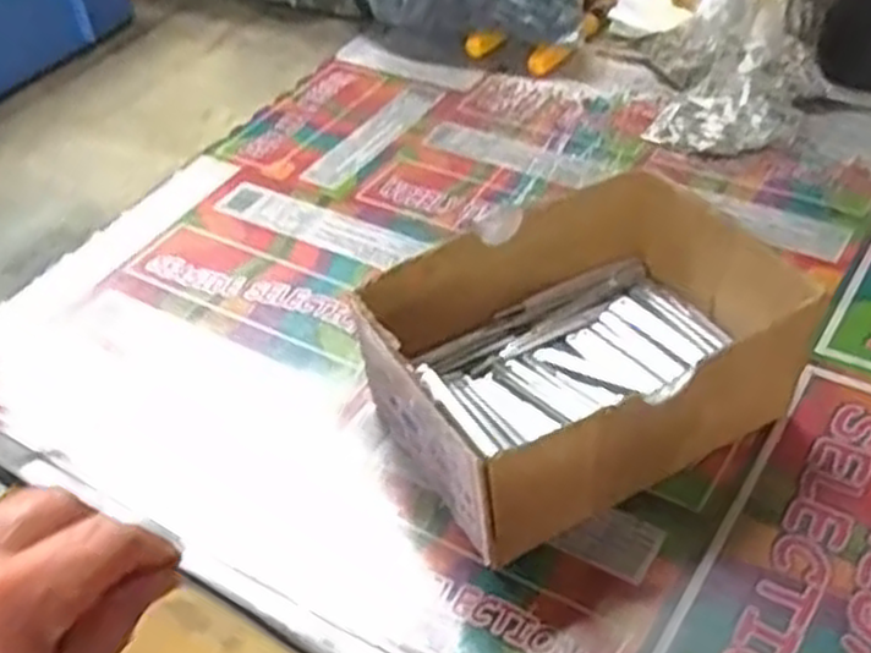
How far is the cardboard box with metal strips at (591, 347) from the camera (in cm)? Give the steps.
Endpoints: (394, 446), (772, 247)
Actual size: about 18.7 cm
Size in the image = sqrt((772 - 394)^2 + (446 - 247)^2) = 427 px
Focal length: about 920 px
Depth = focal length * actual size / size in the image = 920 * 18.7 / 427 = 40.3 cm
